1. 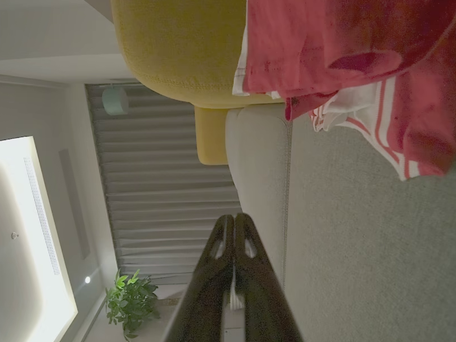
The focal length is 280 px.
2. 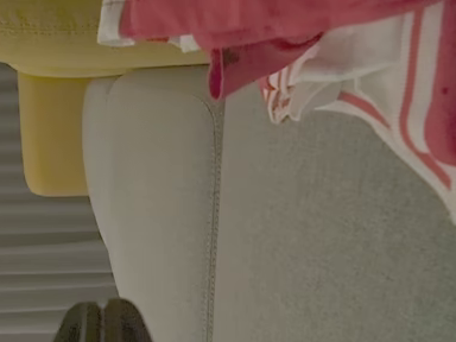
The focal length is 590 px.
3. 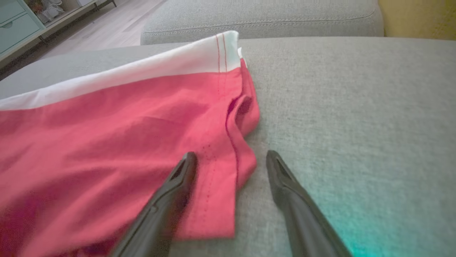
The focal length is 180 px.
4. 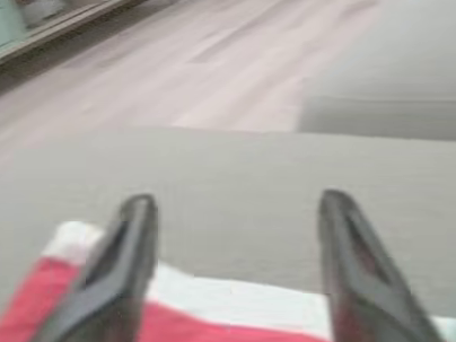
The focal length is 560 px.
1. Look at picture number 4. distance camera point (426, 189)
Roughly 0.32m.
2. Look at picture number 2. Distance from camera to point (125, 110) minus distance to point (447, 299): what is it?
By about 0.97m.
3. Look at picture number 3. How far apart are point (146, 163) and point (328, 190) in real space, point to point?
The distance is about 0.10m.
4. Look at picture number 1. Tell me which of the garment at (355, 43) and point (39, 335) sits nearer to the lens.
It looks like the garment at (355, 43) is nearer.
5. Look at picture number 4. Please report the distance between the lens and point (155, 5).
3.12m.
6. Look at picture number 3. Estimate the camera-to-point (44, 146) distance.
It's about 0.12m away.
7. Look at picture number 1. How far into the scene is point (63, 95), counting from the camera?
The depth is 3.68m.
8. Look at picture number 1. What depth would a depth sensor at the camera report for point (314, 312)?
Estimated at 0.30m.
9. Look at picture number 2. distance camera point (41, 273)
Roughly 3.85m.
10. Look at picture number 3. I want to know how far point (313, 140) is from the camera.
That's 0.10m.
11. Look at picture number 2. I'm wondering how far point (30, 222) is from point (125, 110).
About 2.89m.
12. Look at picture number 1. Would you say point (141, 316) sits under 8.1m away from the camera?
yes
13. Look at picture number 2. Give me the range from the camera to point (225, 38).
0.19m or so.
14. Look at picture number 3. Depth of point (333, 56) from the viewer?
Approximately 0.16m.
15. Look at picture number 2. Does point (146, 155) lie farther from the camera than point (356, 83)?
yes
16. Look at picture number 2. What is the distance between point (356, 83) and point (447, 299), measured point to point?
Approximately 0.08m.
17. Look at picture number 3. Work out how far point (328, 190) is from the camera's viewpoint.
Roughly 0.08m.
